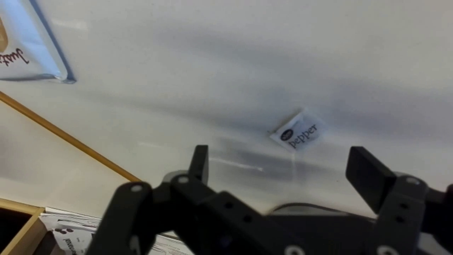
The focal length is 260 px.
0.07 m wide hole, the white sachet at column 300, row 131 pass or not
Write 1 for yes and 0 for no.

1

